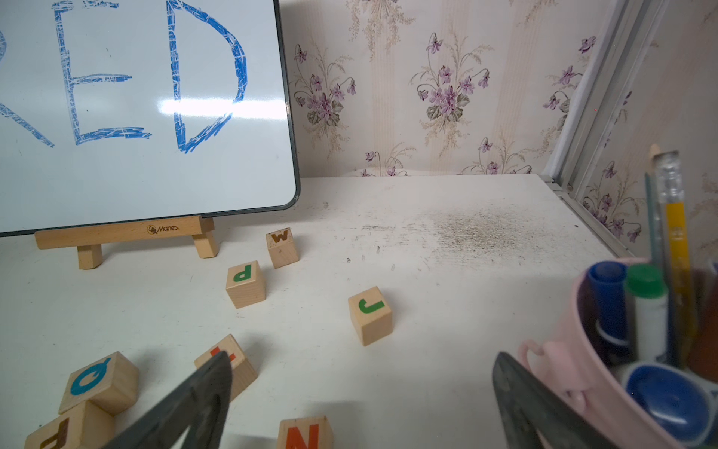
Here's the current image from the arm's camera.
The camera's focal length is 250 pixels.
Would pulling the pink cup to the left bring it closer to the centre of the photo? yes
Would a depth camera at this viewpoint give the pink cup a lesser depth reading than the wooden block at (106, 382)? yes
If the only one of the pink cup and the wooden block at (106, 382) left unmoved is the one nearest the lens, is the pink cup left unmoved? yes
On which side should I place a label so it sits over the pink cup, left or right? right
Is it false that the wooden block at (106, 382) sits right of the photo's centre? yes
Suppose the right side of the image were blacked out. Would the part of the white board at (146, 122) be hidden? no
